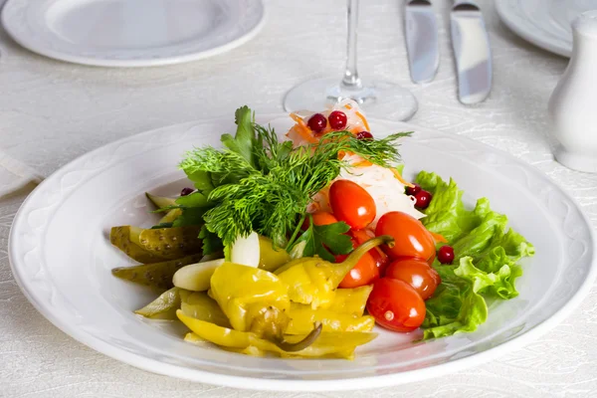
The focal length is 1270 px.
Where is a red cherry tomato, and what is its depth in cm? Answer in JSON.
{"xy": [396, 305], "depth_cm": 57.1}
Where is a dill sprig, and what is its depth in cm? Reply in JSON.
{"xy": [274, 178], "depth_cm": 60.3}
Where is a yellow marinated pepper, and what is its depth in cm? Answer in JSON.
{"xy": [285, 348], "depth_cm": 53.5}
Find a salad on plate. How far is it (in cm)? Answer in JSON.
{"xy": [316, 244], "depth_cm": 59.6}
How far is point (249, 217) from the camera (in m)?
0.595
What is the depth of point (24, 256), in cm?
58.5
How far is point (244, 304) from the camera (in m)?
0.550
